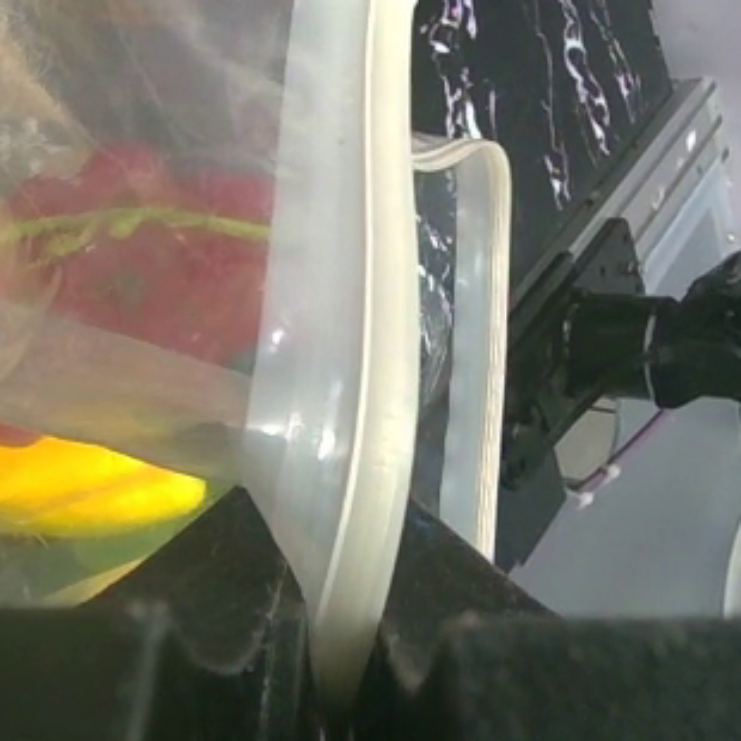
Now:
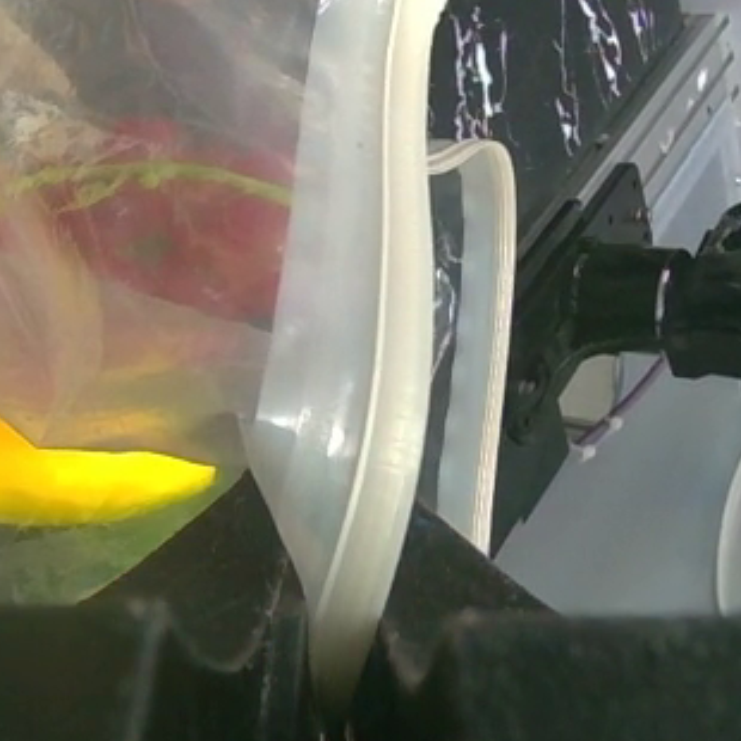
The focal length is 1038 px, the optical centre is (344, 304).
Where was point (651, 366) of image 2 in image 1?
[649, 418]
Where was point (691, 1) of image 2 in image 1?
[678, 67]
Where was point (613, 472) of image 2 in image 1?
[611, 520]
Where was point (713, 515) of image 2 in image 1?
[717, 569]
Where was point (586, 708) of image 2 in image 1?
on the gripper
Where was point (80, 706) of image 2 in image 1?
on the gripper
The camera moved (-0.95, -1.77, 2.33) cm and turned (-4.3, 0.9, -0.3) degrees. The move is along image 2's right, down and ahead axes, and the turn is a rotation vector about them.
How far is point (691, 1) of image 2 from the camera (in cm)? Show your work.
Match in image 1: (678, 67)
Lens distortion: small
Without the rotation = (678, 67) rotated by (4.3, -0.9, 0.3) degrees = (668, -13)
Disparity in x = 668 − 691 = -23 px
Pixels from centre = 668 − 344 = 324 px
Depth = (focal length × move right − pixels from centre × move ahead) / disparity = (1038 × (-0.95) − 324 × 2.33) / (-23) = (-986.1 − 754.92) / (-23) = -1741.02 / (-23) = 75.7 cm
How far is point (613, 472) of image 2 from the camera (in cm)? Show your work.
Match in image 1: (611, 520)
Lens distortion: small
Without the rotation = (611, 520) rotated by (4.3, -0.9, 0.3) degrees = (590, 440)
Disparity in y = 440 − 472 = -32 px
Pixels from centre = 440 − 304 = 136 px
Depth = (focal length × move down − pixels from centre × move ahead) / disparity = (1038 × (-1.77) − 136 × 2.33) / (-32) = (-1837.26 − 316.88) / (-32) = -2154.14 / (-32) = 67.3 cm
